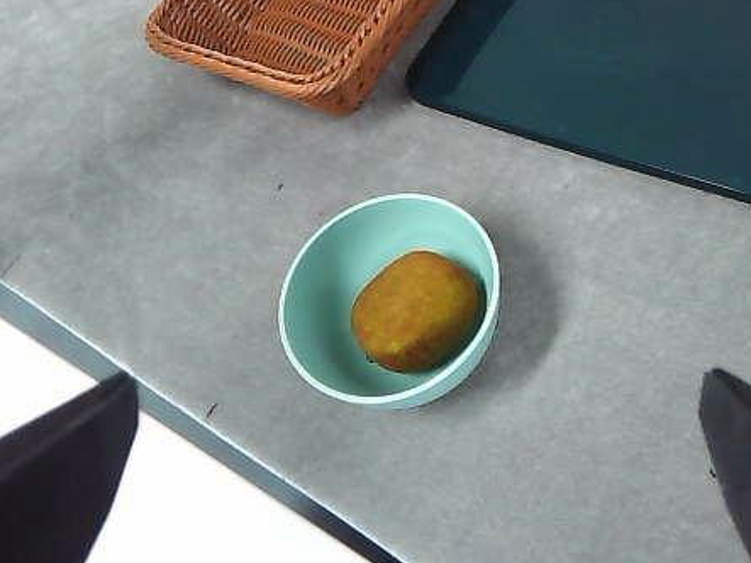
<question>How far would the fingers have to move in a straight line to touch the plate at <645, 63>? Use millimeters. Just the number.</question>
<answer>414</answer>
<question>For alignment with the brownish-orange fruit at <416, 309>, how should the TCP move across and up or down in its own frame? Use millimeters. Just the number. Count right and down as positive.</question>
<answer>(-2, 118)</answer>
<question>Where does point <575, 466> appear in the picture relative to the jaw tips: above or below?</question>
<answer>Below.</answer>
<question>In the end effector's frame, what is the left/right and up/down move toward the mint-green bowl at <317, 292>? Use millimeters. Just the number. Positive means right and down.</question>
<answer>(-57, 125)</answer>
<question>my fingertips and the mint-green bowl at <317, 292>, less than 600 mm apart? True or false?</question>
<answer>True.</answer>
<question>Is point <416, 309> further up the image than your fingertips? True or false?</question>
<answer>True.</answer>
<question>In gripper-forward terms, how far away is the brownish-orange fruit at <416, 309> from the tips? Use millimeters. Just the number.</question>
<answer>245</answer>
